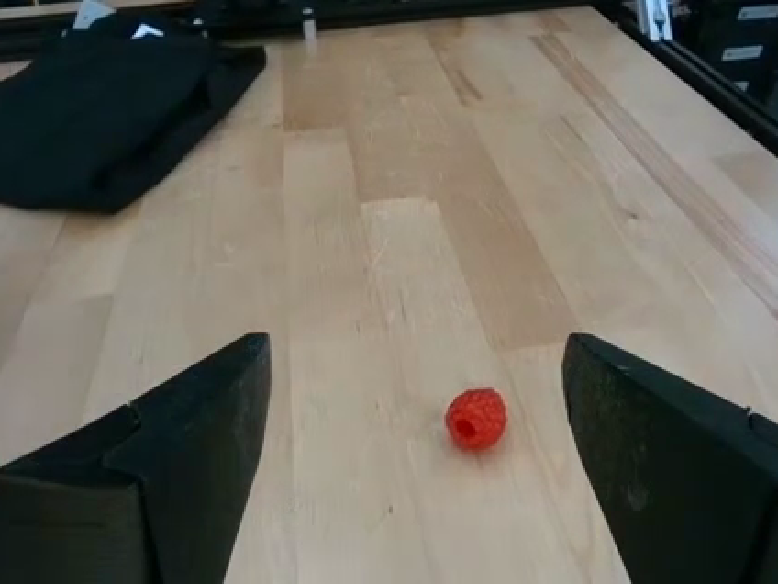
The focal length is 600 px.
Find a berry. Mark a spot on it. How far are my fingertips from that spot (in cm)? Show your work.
Where the fingertips would meet: pixel (422, 363), depth ≈ 11.0 cm
Berry: pixel (474, 419), depth ≈ 23.1 cm
Forward = object depth - fingertip depth = 23.1 - 11.0 = 12.1 cm
Right of the fingertips ≈ 3.2 cm
Down from the fingertips ≈ 4.3 cm
Distance = √(forward² + right² + down²) = √(12.1² + 3.2² + 4.3²) = 13.2 cm
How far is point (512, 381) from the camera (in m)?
0.27
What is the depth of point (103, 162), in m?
0.39
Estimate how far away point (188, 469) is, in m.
0.07
